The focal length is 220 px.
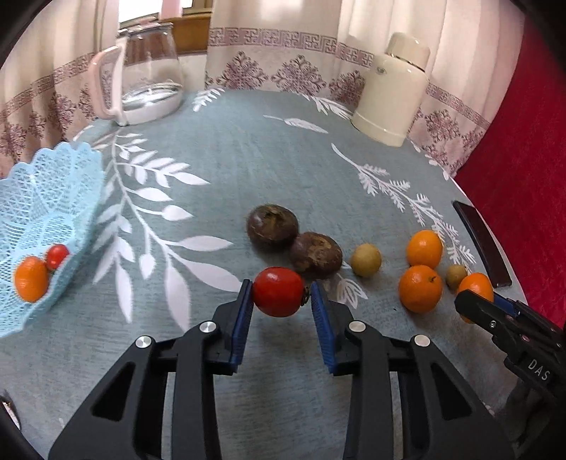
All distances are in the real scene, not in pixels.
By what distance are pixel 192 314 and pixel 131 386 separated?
0.283ft

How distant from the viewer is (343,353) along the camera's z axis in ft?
0.22

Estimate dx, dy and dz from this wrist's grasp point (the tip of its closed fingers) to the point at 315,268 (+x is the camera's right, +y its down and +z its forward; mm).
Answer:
(23, -10, 13)

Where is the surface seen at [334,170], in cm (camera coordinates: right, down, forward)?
(6.7, -7.8, 26.2)

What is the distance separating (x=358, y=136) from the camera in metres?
0.36

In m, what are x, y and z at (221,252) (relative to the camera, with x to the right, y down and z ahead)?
(-0.045, 0.016, 0.162)

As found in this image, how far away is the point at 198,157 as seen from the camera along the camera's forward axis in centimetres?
23.7

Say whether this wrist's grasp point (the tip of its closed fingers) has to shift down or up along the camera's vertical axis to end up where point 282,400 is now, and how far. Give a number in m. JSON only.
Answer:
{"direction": "down", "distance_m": 0.063}

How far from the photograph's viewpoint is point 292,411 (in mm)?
95

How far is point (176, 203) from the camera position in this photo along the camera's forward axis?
0.611 ft

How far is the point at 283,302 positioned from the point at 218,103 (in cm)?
40.7

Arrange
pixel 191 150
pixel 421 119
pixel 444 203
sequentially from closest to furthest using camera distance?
pixel 191 150 → pixel 444 203 → pixel 421 119

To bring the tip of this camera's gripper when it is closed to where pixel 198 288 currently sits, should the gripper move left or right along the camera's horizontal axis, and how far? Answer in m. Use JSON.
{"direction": "left", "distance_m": 0.057}

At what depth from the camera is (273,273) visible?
113mm

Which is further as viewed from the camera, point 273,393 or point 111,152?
point 111,152

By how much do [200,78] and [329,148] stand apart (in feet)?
1.42

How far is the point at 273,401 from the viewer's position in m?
0.10

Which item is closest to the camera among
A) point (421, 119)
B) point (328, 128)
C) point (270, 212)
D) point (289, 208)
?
point (270, 212)

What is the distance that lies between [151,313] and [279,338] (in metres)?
0.09

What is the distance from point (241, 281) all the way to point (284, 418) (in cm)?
9.8

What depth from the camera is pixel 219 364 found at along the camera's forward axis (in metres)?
0.07

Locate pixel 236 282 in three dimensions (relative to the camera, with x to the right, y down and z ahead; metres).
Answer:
(-0.031, 0.036, 0.149)

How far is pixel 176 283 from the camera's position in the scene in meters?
0.14

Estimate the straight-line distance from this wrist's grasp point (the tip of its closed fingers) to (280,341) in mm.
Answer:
35

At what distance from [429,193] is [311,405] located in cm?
32.9

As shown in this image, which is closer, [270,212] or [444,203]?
[270,212]
